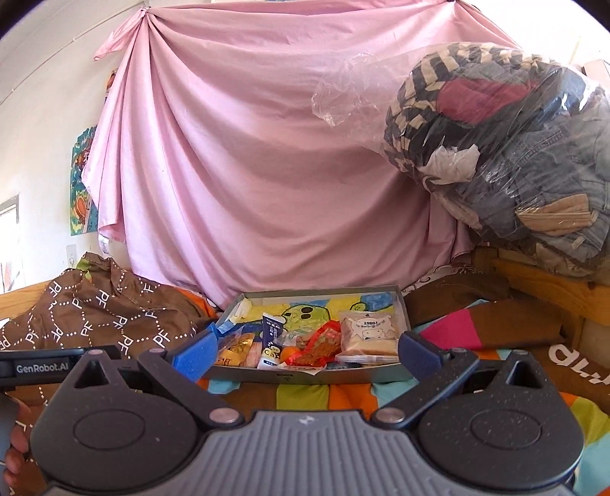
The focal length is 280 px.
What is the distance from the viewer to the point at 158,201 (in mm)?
622

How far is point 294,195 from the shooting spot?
0.65m

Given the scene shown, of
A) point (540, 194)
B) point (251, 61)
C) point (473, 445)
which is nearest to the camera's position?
point (473, 445)

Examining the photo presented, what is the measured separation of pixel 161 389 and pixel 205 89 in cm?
77.8

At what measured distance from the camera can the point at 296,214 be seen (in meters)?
0.64

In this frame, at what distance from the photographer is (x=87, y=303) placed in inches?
16.70

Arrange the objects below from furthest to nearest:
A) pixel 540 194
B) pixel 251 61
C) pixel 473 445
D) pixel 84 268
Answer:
pixel 251 61
pixel 84 268
pixel 540 194
pixel 473 445

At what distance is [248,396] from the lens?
388mm

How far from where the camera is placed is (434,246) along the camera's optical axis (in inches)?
24.07

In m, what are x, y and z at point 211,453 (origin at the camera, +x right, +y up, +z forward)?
(-0.019, -0.036, 0.043)

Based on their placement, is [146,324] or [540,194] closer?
[540,194]

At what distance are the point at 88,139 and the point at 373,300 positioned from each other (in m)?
1.05

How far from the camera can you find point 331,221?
2.054 feet

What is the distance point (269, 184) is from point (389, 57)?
394 millimetres

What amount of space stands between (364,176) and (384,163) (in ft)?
0.20

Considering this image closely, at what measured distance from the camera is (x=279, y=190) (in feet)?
2.12

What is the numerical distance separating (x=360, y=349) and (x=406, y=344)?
269 millimetres

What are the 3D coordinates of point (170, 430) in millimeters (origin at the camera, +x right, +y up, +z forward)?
(-29, -35, 47)

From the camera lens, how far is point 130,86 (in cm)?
60.5

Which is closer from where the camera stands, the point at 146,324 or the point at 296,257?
the point at 146,324

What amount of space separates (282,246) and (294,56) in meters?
0.48

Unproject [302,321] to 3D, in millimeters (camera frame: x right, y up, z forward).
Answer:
(-10, -114, 562)

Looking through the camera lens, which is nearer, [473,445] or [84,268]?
[473,445]
